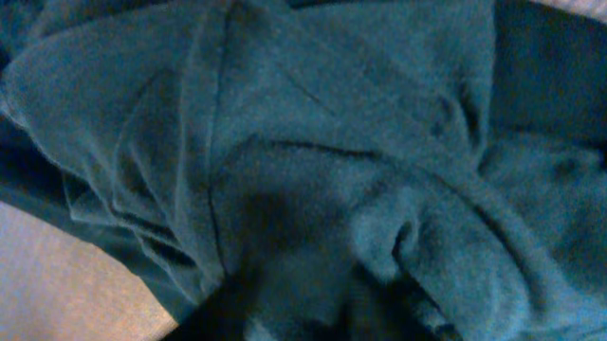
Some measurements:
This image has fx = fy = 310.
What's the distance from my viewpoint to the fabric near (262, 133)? 11.1 centimeters
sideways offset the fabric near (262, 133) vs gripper Left: 1.4 centimeters
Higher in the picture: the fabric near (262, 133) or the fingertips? The fabric near (262, 133)
